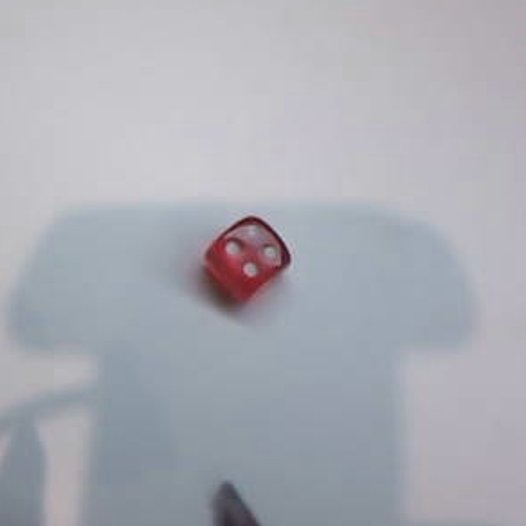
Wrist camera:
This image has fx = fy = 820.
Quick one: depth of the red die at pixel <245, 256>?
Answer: About 148 millimetres.
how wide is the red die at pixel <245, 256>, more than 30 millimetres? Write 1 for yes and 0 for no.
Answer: 0
